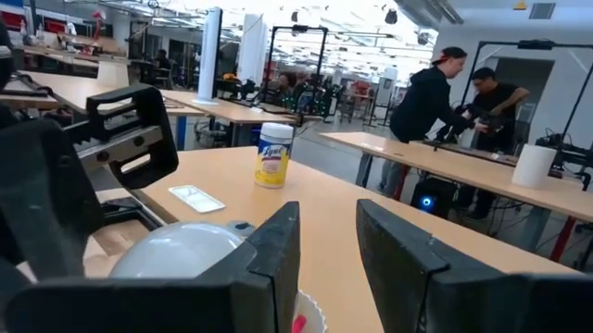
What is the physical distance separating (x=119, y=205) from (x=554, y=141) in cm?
299.5

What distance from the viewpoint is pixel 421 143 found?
8.922 feet

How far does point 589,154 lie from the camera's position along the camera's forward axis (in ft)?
7.622

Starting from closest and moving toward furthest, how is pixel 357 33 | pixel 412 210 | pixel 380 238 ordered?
1. pixel 380 238
2. pixel 412 210
3. pixel 357 33

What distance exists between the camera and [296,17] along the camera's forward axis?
4932 millimetres

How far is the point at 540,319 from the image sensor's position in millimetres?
35

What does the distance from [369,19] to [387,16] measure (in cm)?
30.0

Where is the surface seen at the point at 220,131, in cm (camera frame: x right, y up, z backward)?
(-87.8, 37.0, -351.3)

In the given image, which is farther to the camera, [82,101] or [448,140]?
[448,140]

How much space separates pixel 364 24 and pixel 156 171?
212.70 inches

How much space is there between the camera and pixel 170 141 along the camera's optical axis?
0.190 meters

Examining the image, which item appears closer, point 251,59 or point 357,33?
point 251,59

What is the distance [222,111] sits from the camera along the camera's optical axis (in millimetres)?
2591

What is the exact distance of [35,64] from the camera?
3221 mm

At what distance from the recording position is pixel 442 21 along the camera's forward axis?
4596 mm

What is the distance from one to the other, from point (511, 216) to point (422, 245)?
3.338 metres

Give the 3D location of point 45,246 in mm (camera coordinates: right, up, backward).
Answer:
(-81, -27, -97)
